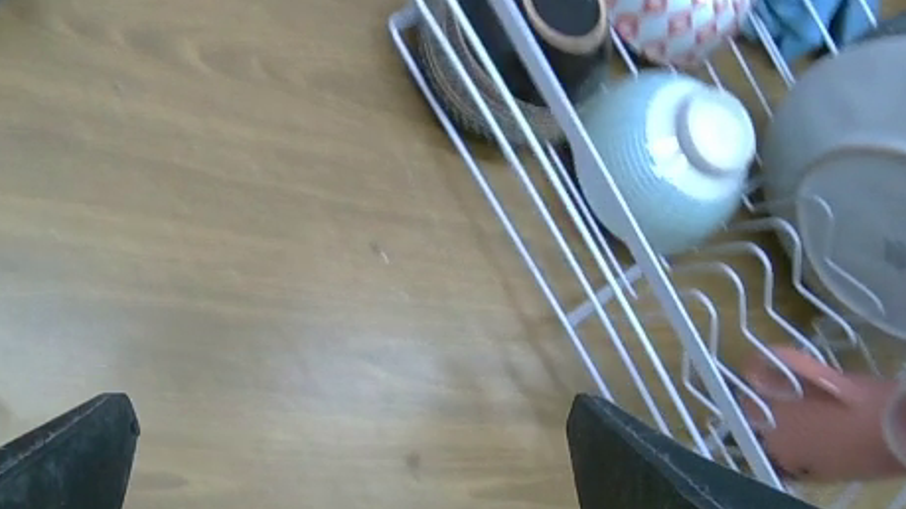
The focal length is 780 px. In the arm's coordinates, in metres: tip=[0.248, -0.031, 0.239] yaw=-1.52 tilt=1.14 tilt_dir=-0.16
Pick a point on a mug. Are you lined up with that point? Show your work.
Mug: pixel (857, 427)
Where the gripper would land if lowered straight down: (168, 455)
Offset right in the picture ≈ 0.331 m
Offset up in the picture ≈ 0.013 m
Picture right, in the arm's axes = (cos(yaw), sin(yaw)) = (cos(-1.52), sin(-1.52)) = (0.051, -0.999)
Picture up, in the arm's axes = (-sin(yaw), cos(yaw)) = (0.999, 0.051)
Move = offset right * picture right + offset up * picture up = 0.331 * (0.051, -0.999) + 0.013 * (0.999, 0.051) = (0.030, -0.330) m
Goal = tip + move = (0.248, -0.031) + (0.030, -0.330) = (0.278, -0.361) m
Distance to move = sqrt(0.030^2 + (-0.330)^2) = 0.331 m
Lined up (within 0.02 m)? 0.331 >= 0.02, so no
